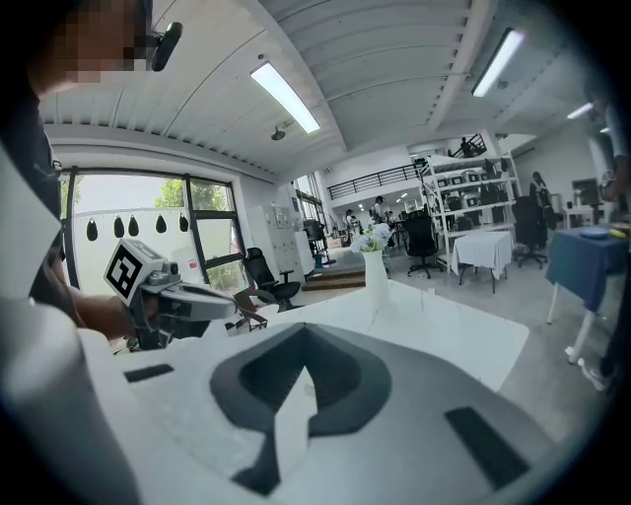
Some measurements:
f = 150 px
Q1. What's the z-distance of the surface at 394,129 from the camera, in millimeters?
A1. approx. 2239 mm

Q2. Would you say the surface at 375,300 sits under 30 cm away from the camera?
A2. no

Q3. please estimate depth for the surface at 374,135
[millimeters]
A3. approx. 2451 mm

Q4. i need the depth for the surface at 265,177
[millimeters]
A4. approx. 3226 mm

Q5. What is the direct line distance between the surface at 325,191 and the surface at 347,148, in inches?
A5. approx. 77.0 in

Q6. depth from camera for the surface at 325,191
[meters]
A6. approx. 4.646 m

